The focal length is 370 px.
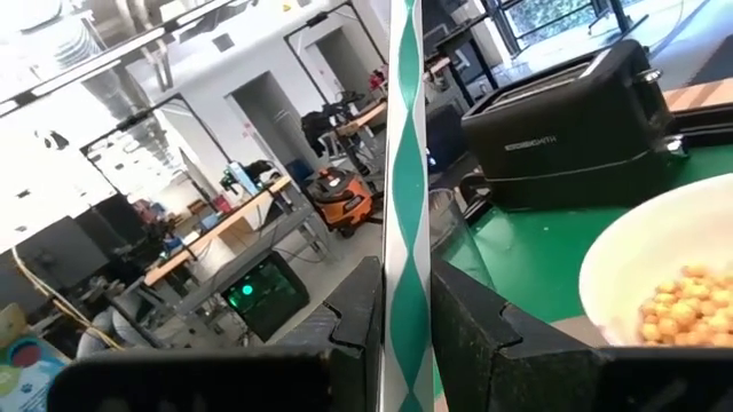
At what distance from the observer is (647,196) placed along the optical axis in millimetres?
413

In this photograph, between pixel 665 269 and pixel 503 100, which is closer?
pixel 665 269

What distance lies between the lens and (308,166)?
3994 mm

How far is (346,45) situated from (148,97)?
2.137m

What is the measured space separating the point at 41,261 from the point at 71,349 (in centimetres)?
59.5

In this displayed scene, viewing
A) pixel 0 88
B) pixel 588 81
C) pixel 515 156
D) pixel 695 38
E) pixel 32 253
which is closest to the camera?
pixel 588 81

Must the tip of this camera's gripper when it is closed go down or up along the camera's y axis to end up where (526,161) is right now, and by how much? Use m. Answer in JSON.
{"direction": "up", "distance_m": 0.082}

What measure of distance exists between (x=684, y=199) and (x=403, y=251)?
28.3cm

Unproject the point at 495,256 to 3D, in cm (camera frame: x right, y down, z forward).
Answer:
(16.9, 6.4, 50.1)

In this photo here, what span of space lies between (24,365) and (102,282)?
2752 millimetres

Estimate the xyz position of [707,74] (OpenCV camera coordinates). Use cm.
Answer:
(197.9, -79.3, 215.9)

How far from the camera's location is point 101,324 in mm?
2436

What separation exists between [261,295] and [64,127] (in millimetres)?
2587

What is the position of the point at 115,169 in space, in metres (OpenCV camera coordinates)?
(-2.478, -0.387, 3.566)

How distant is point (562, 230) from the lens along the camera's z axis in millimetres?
465

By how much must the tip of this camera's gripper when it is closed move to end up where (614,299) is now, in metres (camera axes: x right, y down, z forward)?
(0.156, 0.042, 0.140)

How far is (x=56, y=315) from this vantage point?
2254 millimetres

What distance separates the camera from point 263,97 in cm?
400.1

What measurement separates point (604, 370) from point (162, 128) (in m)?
4.399

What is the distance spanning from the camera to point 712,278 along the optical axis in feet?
0.814

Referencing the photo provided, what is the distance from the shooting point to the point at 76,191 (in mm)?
3343

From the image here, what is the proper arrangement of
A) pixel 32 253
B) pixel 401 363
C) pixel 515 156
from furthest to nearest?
pixel 32 253
pixel 515 156
pixel 401 363

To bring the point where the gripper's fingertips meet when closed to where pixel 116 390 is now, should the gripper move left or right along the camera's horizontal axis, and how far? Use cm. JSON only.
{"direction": "left", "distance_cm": 3.5}

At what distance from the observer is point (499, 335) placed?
0.062 m

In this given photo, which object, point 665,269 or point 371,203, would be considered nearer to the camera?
point 665,269

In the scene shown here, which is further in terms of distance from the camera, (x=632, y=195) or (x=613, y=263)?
(x=632, y=195)

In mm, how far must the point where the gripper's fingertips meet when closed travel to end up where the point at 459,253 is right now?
302
